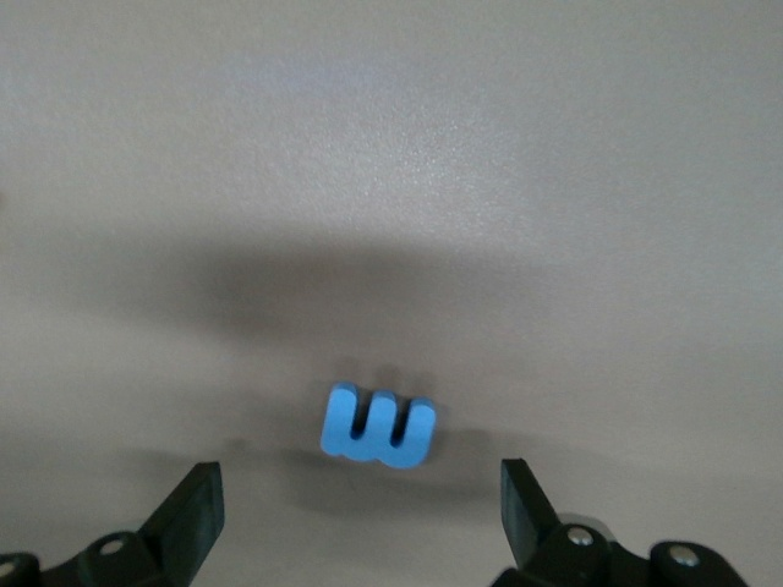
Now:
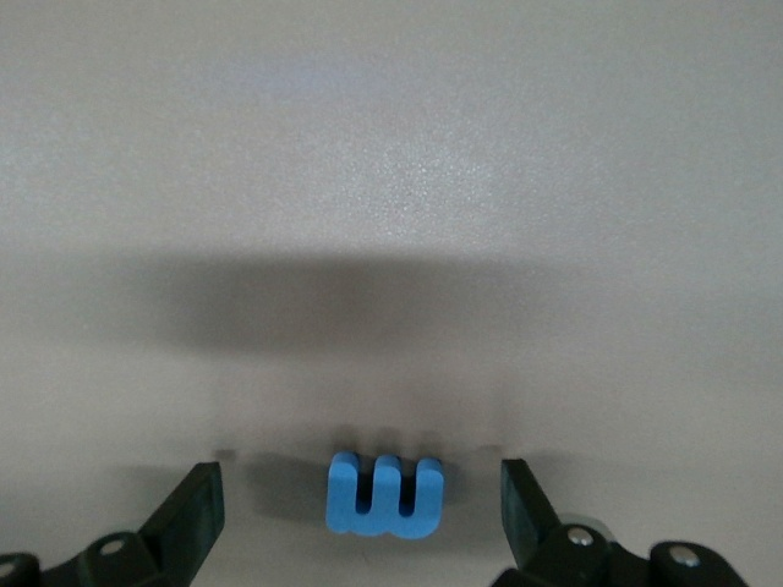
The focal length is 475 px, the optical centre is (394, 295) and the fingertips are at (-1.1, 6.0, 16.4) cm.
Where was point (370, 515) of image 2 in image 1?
[362, 441]
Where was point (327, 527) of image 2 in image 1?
[321, 449]
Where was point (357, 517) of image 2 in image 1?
[350, 442]
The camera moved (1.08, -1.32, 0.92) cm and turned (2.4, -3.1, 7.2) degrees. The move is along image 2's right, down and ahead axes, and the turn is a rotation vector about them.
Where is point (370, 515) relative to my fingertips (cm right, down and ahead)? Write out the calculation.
In image 1: (362, 441)
Lens distortion: small
Corrected for the turn = (362, 441) rotated by (-2.4, 3.1, -7.2) degrees = (407, 464)
Disparity in y = 464 - 515 = -51 px
Pixels from centre = 464 - 295 = 169 px
Depth = (focal length · move down - pixels from centre · move ahead) / disparity = (475 · (-1.32) - 169 · 0.92) / (-51) = (-627 - 155.48) / (-51) = -782.48 / (-51) = 15.3 cm
Right of the camera = (x - centre x) · depth / focal length = (370 - 394) · 15.3 / 475 = -0.8 cm
Down from the camera = (y - centre y) · depth / focal length = (515 - 295) · 15.3 / 475 = 7.1 cm
Offset = (right, down, depth) - fingertips = (-0.8, 7.1, 15.3) - (-1.1, 6.0, 16.4) = (0.3, 1.1, -1.1) cm
Would the fingertips close on that exact spot? maybe
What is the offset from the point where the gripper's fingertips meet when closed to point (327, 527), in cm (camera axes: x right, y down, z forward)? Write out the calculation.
In image 1: (321, 449)
Lens distortion: small
Corrected for the turn = (321, 449) rotated by (-2.4, 3.1, -7.2) degrees = (367, 477)
Disparity in y = 477 - 527 = -50 px
Pixels from centre = 477 - 295 = 182 px
Depth = (focal length · move down - pixels from centre · move ahead) / disparity = (475 · (-1.32) - 182 · 0.92) / (-50) = (-627 - 167.44) / (-50) = -794.44 / (-50) = 15.9 cm
Right of the camera = (x - centre x) · depth / focal length = (327 - 394) · 15.9 / 475 = -2.2 cm
Down from the camera = (y - centre y) · depth / focal length = (527 - 295) · 15.9 / 475 = 7.8 cm
Offset = (right, down, depth) - fingertips = (-2.2, 7.8, 15.9) - (-1.1, 6.0, 16.4) = (-1.1, 1.8, -0.5) cm
Would the fingertips close on that exact spot? maybe
